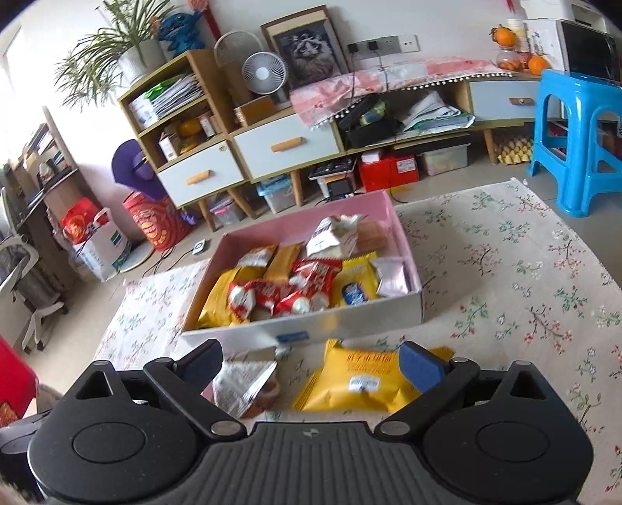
the spot at pixel (178,251) camera depth (inches):
52.7
the spot at pixel (207,379) z-depth (inches):
4.5
viewer distance to the spot at pixel (301,45) (inches):
36.6
the spot at pixel (291,59) behind the spot at pixel (488,418) (depth) (inches):
36.3
Euclidean distance the spot at pixel (301,45) to the spot at pixel (291,59) (inches):
3.0
line length the spot at pixel (488,418) to the spot at pixel (178,251) (inches):
58.2
depth at the spot at pixel (346,494) (inches):
1.5
